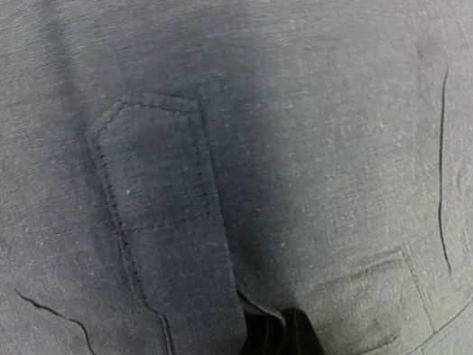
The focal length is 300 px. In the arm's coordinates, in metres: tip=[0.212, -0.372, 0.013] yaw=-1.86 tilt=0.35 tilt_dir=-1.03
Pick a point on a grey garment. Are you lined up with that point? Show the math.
Grey garment: at (221, 120)
Spot straight below the gripper: (283, 326)
Offset right in the image ~ -0.016 m
Offset up in the image ~ 0.067 m
Image right, in the arm's axes = (cos(yaw), sin(yaw)) = (cos(-1.86), sin(-1.86)) = (-0.285, -0.958)
Image up, in the arm's axes = (-sin(yaw), cos(yaw)) = (0.958, -0.285)
Move = offset right * image right + offset up * image up = -0.016 * (-0.285, -0.958) + 0.067 * (0.958, -0.285) = (0.069, -0.004) m
Target = tip + move = (0.212, -0.372) + (0.069, -0.004) = (0.281, -0.376) m
Distance to move = sqrt(0.069**2 + (-0.004)**2) = 0.069 m
Lined up (within 0.02 m)? 0.069 >= 0.02, so no
